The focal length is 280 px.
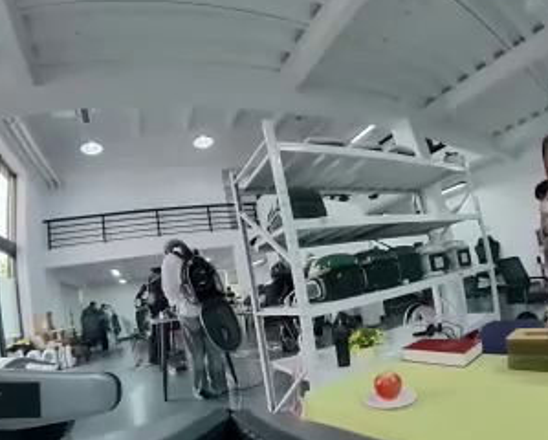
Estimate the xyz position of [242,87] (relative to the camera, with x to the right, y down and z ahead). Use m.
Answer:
(-0.216, -1.027, 2.094)

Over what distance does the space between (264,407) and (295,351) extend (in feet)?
5.72

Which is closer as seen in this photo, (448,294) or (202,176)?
(448,294)

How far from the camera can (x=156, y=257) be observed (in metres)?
6.66

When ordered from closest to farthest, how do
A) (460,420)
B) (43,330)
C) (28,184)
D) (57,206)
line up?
(460,420), (43,330), (28,184), (57,206)

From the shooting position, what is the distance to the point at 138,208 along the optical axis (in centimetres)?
665.5

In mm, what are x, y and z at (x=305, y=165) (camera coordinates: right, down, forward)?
(194, -336, 1756)

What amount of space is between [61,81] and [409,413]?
247.4 centimetres

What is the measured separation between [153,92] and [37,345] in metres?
5.31

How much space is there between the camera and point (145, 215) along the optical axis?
6.72 m

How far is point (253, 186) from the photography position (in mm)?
1875

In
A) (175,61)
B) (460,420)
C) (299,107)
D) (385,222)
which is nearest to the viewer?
(460,420)

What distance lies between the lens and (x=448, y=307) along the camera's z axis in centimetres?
247.8

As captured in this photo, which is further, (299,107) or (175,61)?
(299,107)

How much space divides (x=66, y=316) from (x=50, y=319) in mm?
1032

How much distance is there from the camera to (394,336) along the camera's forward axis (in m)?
1.88

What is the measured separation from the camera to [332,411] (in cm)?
67.6

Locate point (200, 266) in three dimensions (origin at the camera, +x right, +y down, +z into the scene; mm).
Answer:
(-632, 397, 2313)

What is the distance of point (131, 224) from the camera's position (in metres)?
6.53

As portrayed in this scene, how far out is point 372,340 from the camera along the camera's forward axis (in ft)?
4.55

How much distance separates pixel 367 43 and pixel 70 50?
7.161 ft

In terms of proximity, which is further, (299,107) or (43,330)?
(43,330)

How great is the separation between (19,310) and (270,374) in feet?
19.59
